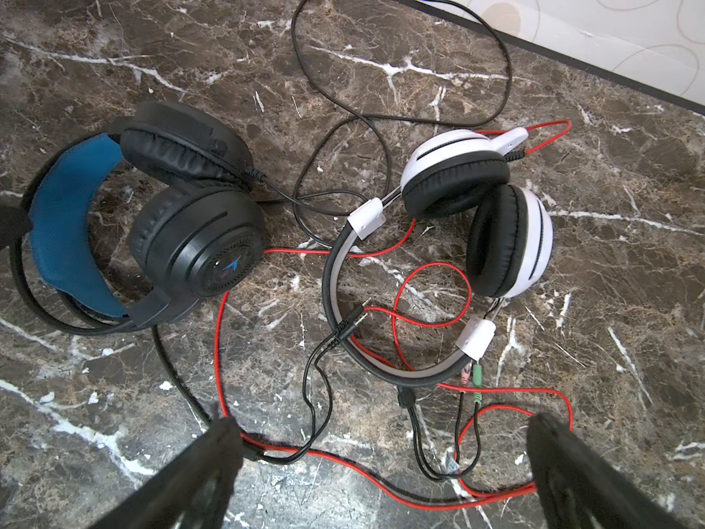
The black headphones at (197, 237) left of the gripper? Yes
I need to know whether the blue inner headband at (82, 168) is less than 0.7 m from the hand's fingertips. Yes
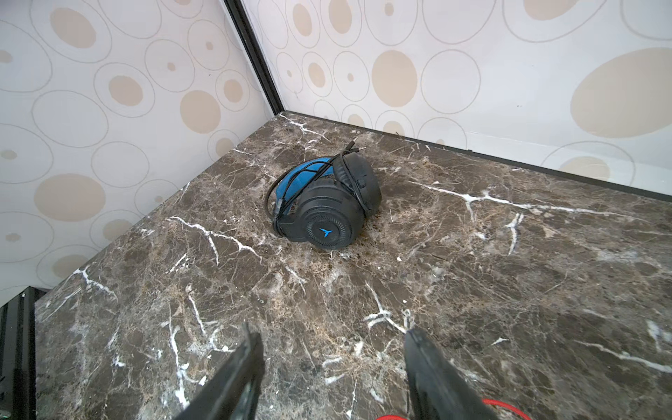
I need to know whether the black headphones is less than 0.19 m from the hand's fingertips. No
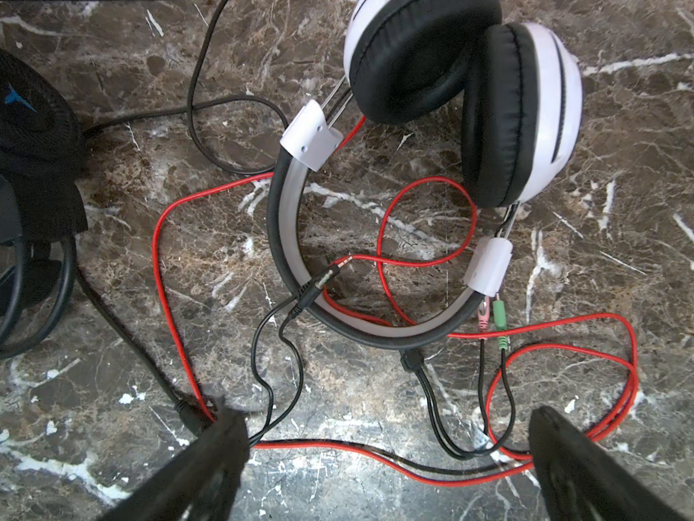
I need to know whether the white headphones is less than 0.3 m from the hand's fingertips. Yes
